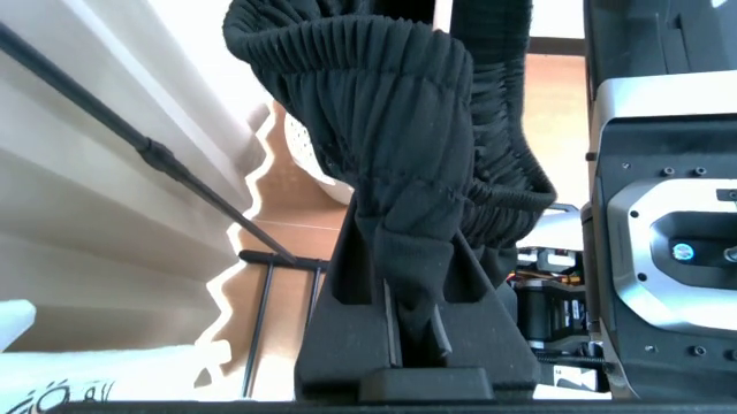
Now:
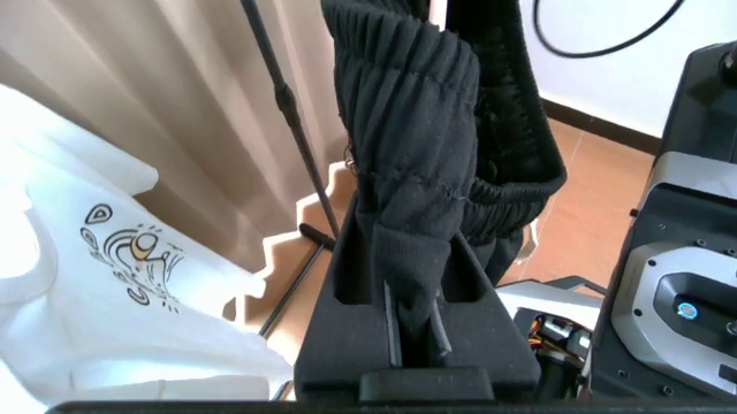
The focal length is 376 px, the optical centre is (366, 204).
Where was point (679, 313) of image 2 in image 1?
[677, 257]
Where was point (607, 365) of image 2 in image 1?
[632, 345]
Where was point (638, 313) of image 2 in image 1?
[642, 277]
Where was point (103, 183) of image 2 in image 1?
out of view
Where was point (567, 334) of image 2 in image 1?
[534, 257]
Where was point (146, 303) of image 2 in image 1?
out of view
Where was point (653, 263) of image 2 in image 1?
[635, 214]
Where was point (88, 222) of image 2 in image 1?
out of view
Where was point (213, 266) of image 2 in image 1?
[158, 365]
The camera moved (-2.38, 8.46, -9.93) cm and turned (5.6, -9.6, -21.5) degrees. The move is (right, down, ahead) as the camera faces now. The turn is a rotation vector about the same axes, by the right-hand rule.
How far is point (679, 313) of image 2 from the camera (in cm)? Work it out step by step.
Same point in image 1: (677, 257)
Lens distortion: small
Corrected for the turn = (677, 257) rotated by (-5.6, 9.6, 21.5) degrees = (755, 456)
Shift in y = 456 - 313 = 143 px
Pixels from centre = 456 - 204 = 252 px
Depth = (focal length * move down - pixels from centre * move ahead) / shift = (376 * 8.46 - 252 * (-9.93)) / 143 = (3180.96 - (-2502.36)) / 143 = 5683.32 / 143 = 39.7 cm
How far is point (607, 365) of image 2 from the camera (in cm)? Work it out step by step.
Same point in image 1: (632, 345)
Lens distortion: small
Corrected for the turn = (632, 345) rotated by (-5.6, 9.6, 21.5) degrees = (662, 533)
Shift in y = 533 - 365 = 168 px
Pixels from centre = 533 - 204 = 329 px
Depth = (focal length * move down - pixels from centre * move ahead) / shift = (376 * 8.46 - 329 * (-9.93)) / 168 = (3180.96 - (-3266.97)) / 168 = 6447.93 / 168 = 38.4 cm
